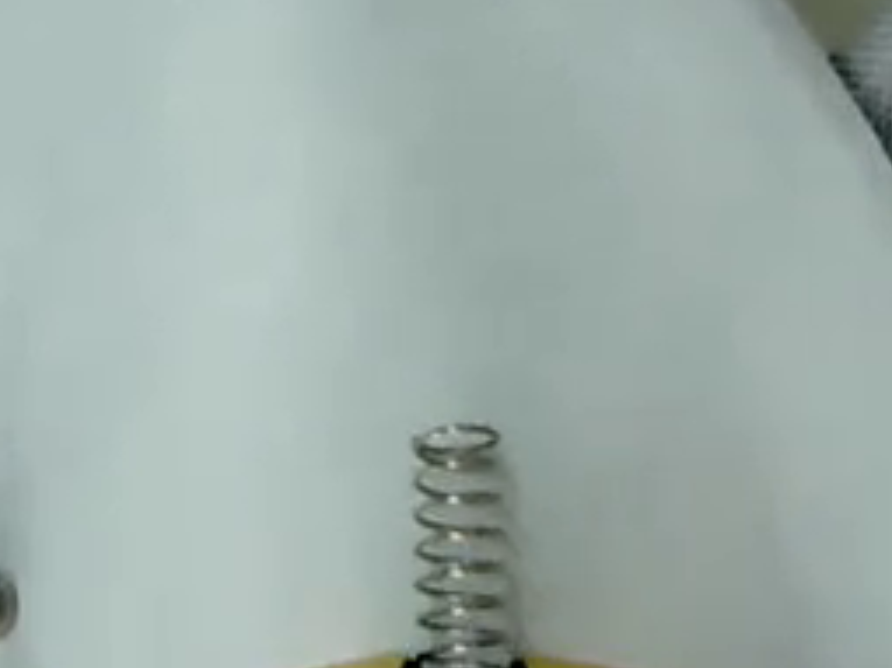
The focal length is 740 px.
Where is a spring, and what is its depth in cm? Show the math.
Location: (466, 617)
Edges: (423, 574), (510, 572)
Size in pixels = √((510 − 423)² + (574 − 572)²) = 87 px
True size ≈ 1.5 cm
Distance = focal length × true size ÷ size in pixels = 740 × 1.5 ÷ 87 = 12.8 cm
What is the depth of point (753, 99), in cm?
17.6
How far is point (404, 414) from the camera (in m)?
0.142
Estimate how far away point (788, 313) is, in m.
0.150
